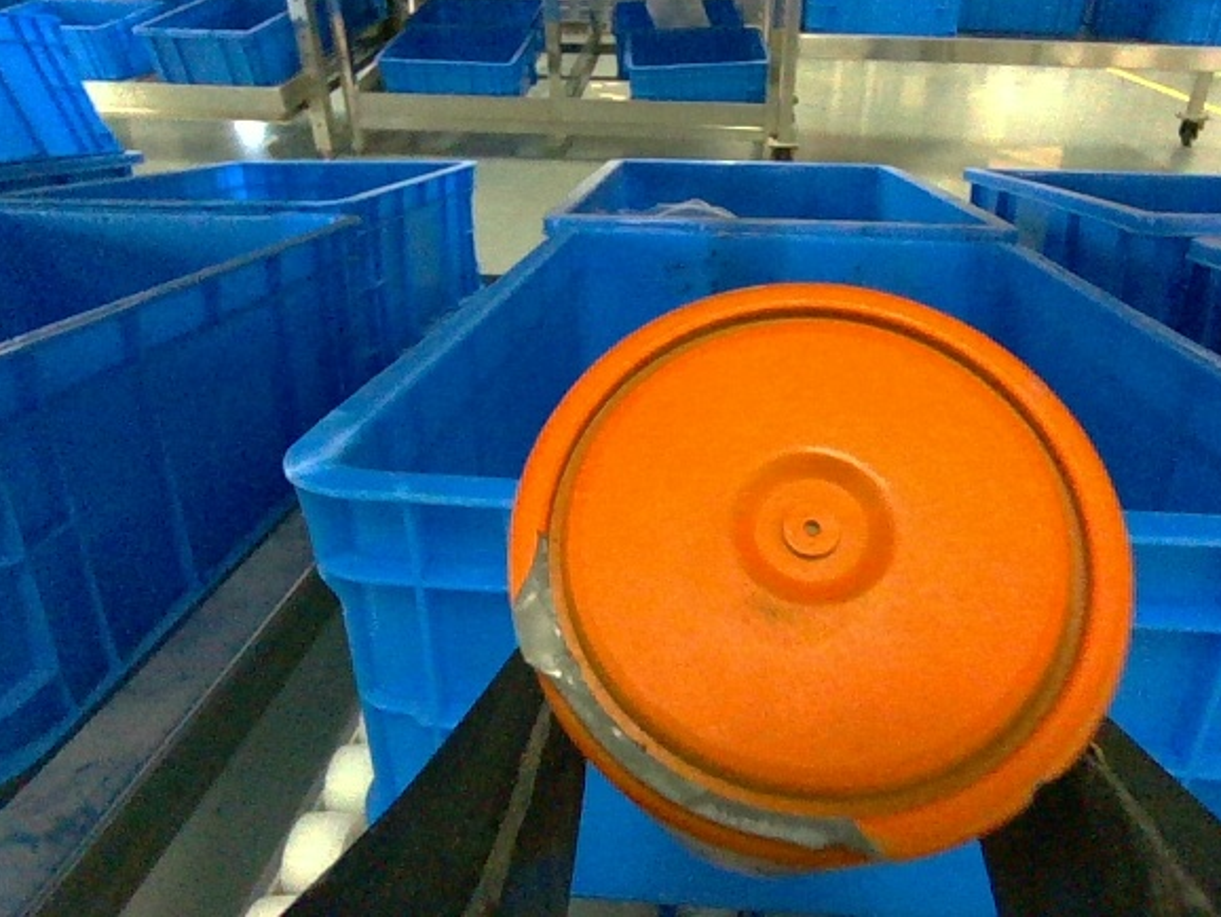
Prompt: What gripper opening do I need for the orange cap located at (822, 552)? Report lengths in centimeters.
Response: ~4.7 cm.

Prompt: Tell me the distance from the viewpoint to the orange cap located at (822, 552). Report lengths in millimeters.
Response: ~65 mm.

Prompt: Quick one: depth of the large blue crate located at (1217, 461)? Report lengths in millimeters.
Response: ~311 mm.

